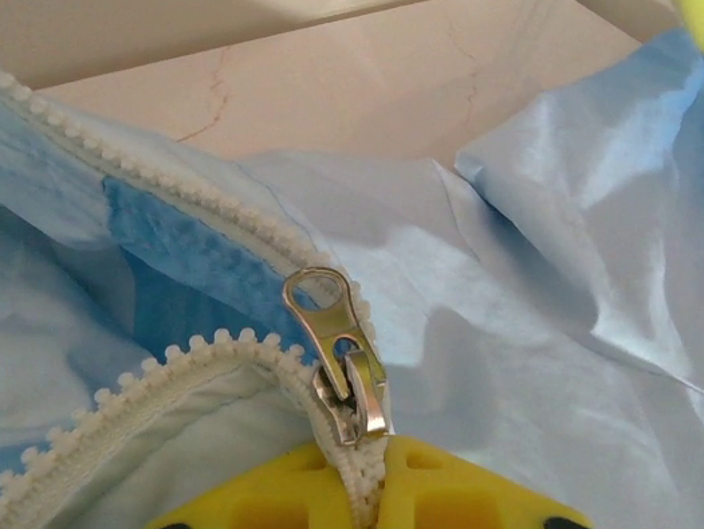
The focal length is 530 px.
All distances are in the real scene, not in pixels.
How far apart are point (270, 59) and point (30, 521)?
0.332m

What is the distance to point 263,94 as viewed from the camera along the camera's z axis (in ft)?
1.070

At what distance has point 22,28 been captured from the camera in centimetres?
26.3

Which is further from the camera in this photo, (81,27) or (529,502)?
(81,27)

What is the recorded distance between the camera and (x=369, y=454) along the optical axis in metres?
0.073

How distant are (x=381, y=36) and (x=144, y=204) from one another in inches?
14.30

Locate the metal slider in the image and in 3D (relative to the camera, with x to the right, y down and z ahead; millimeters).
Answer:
(339, 356), at (-2, 13, 76)

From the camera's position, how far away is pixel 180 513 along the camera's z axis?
0.220 ft

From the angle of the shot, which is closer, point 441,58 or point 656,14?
point 441,58

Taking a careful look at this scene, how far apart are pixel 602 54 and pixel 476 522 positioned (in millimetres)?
544

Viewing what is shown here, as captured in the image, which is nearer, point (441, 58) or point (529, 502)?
point (529, 502)

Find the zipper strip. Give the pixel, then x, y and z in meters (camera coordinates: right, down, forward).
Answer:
[208,359], at (-0.020, 0.013, 0.074)

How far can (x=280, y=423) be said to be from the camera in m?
0.081

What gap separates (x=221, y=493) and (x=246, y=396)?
14mm

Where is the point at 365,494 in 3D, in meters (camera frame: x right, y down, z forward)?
(0.002, 0.031, 0.071)

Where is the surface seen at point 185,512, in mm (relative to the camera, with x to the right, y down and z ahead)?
(-21, 32, 67)

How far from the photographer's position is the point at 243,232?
8.8 centimetres

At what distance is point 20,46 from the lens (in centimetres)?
26.8

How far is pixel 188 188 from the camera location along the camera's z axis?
91 millimetres
